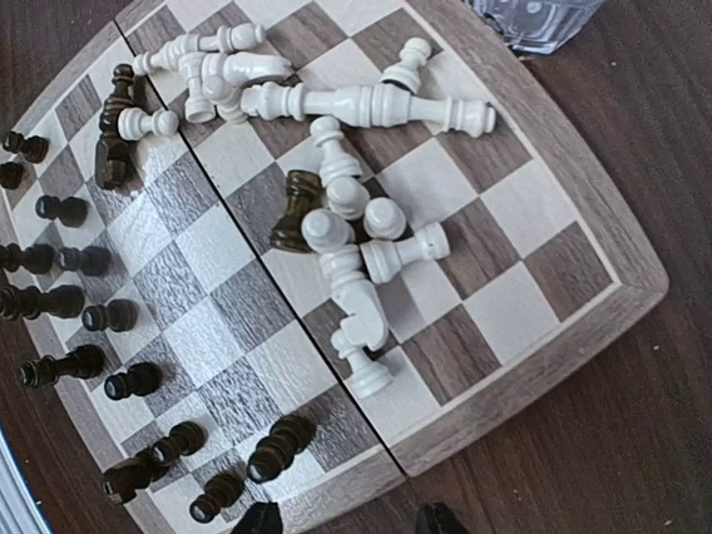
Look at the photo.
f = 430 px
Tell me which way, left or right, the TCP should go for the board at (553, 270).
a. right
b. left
a. right
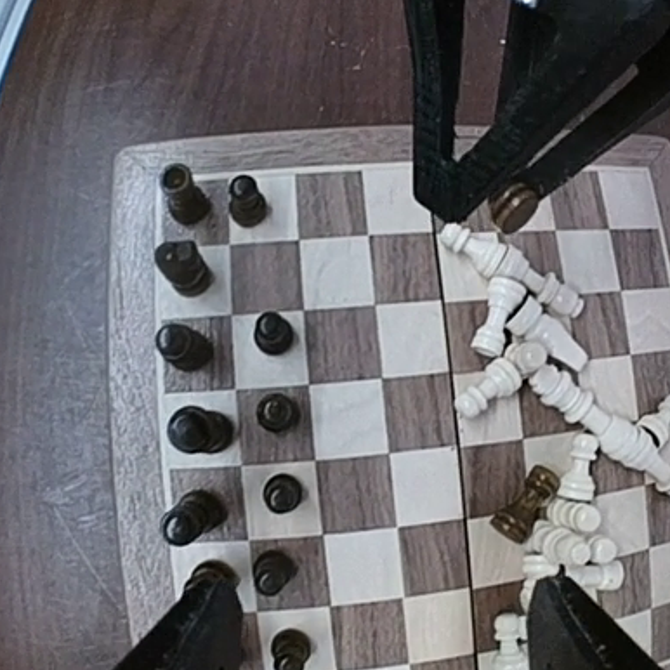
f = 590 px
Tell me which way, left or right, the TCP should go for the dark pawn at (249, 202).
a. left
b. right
a. left
